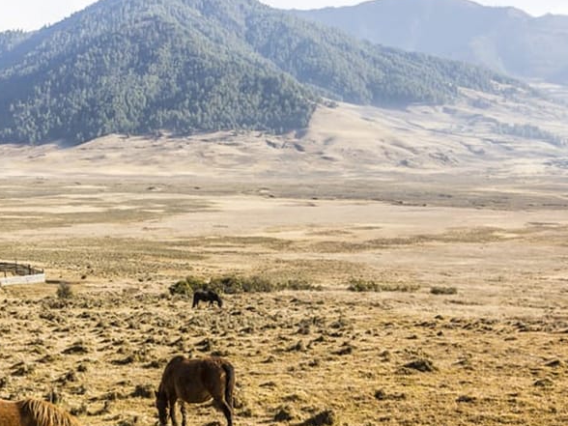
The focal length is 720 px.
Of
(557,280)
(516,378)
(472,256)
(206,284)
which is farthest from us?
(472,256)

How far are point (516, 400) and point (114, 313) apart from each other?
21145 mm

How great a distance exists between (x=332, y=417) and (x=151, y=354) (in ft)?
29.8

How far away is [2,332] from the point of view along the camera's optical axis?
85.5 feet

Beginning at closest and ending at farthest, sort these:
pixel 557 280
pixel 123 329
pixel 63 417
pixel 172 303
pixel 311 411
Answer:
pixel 63 417
pixel 311 411
pixel 123 329
pixel 172 303
pixel 557 280

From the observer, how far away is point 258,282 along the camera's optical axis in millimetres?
49104

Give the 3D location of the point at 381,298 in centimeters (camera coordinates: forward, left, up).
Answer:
(4272, -560, -498)

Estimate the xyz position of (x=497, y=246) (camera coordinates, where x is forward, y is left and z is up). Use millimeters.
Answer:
(81520, -23079, -3764)

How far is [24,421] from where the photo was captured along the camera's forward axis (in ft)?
32.7

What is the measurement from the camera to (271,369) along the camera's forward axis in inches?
841

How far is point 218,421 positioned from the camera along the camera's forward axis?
15.3 m

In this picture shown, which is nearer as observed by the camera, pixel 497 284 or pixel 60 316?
pixel 60 316

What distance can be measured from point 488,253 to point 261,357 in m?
57.0

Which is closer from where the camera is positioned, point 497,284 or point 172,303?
point 172,303

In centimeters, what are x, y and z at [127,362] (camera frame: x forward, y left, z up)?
(2144, 474, -456)

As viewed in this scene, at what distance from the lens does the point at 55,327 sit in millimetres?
28137

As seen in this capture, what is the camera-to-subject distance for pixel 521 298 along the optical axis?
46206 mm

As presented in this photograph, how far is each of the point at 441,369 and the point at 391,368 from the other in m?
1.42

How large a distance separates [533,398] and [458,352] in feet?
22.1

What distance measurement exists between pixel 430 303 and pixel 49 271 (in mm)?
28953

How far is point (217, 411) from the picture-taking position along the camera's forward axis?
1597 centimetres

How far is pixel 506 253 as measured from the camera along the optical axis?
75974mm

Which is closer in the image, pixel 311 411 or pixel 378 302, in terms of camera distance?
pixel 311 411
